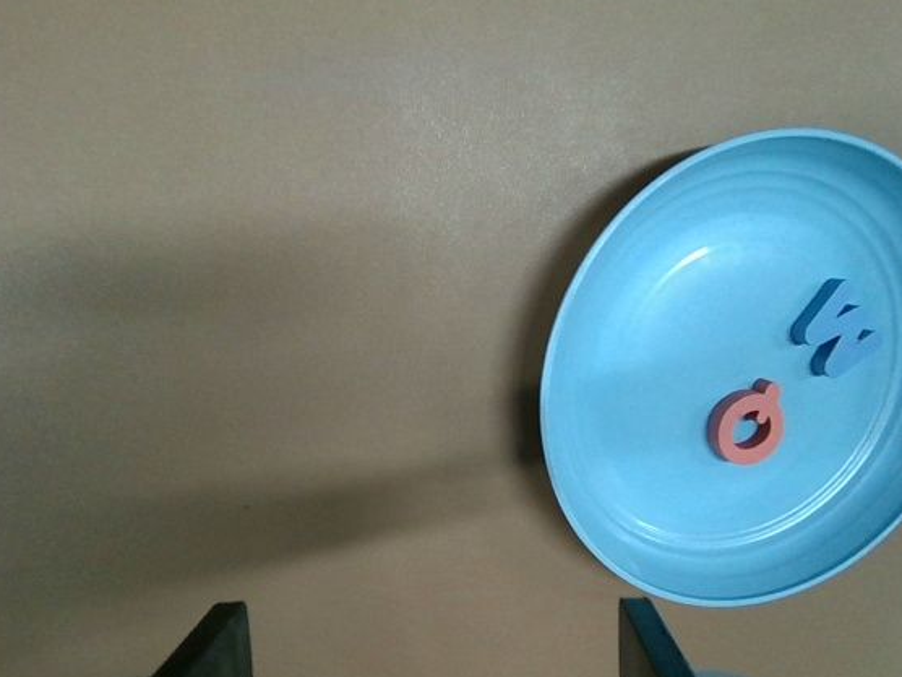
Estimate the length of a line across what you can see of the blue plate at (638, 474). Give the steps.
Actual size ≈ 19.5 cm
Opposite edges: (620, 577), (898, 159)
Size in pixels = √((898 - 620)² + (577 - 159)²) = 502 px
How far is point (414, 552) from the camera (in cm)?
26.5
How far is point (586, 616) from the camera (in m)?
0.291
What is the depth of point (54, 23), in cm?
19.7
